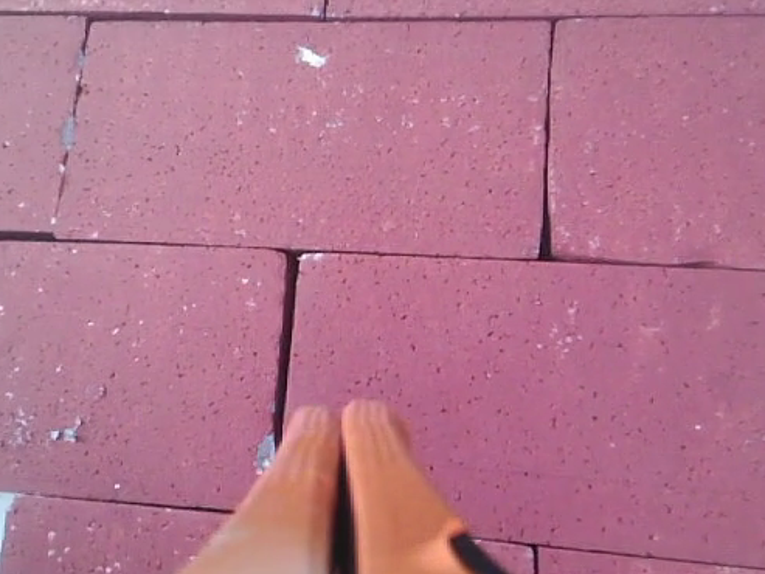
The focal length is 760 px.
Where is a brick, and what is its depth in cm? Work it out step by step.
Position in the image: (700, 137)
Endpoints: (698, 20), (698, 261)
Size in the image = 261 − 20 = 241 px
Physical size ≈ 11.3 cm
Depth = focal length × physical size / size in the image = 760 × 11.3 / 241 = 35.6 cm
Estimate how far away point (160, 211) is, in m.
0.38
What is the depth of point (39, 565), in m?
0.35
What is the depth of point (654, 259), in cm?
33.8
